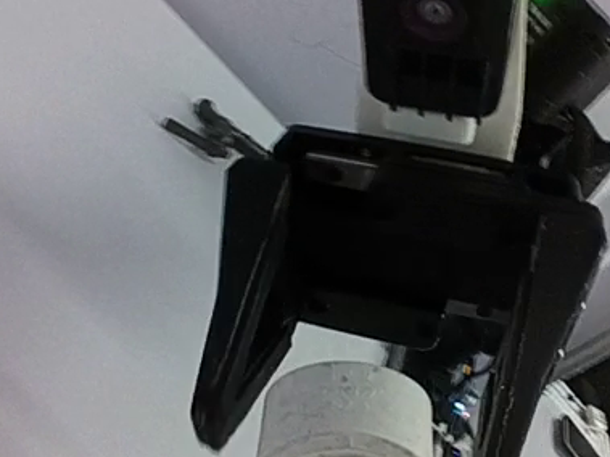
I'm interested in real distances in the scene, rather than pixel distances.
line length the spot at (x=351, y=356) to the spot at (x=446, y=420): 14.2 cm.
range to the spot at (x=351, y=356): 53.8 cm.
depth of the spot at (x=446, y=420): 56.9 cm.
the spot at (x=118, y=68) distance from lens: 54.9 cm.
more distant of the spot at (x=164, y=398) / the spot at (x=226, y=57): The spot at (x=226, y=57).
